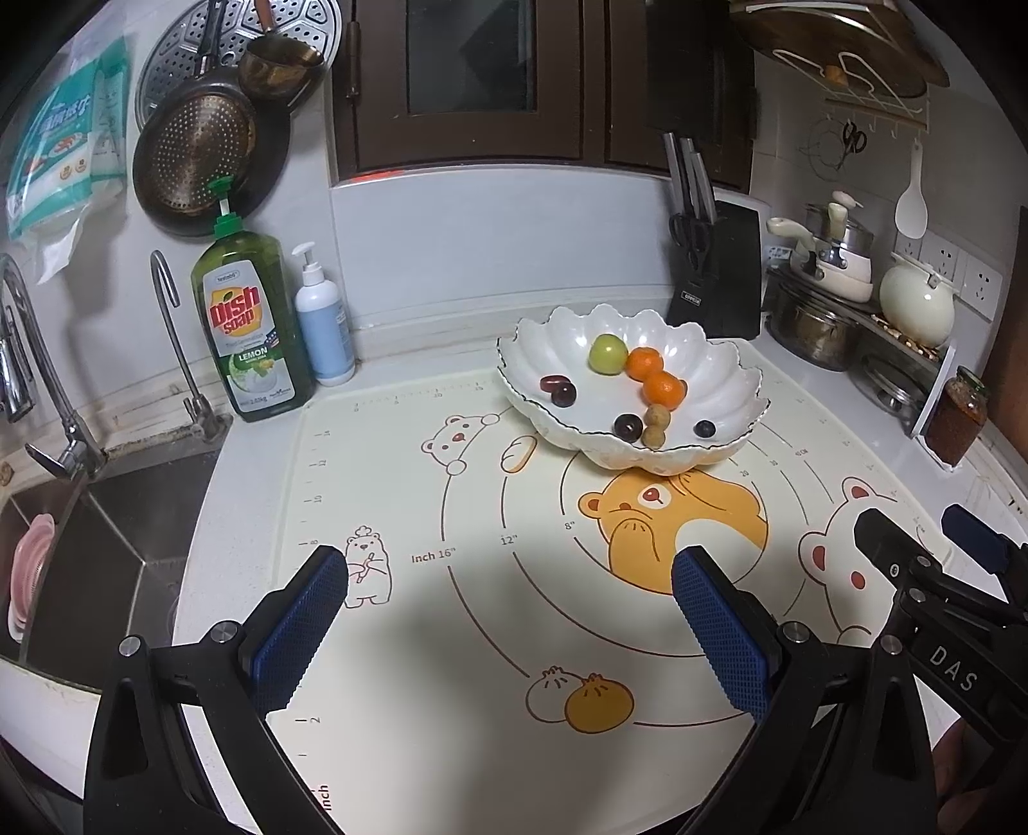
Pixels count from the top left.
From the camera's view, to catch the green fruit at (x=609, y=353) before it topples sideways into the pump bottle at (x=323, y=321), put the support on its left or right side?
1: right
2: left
2
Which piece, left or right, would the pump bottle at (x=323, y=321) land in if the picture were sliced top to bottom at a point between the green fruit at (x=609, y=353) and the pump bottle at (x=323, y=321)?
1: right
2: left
2
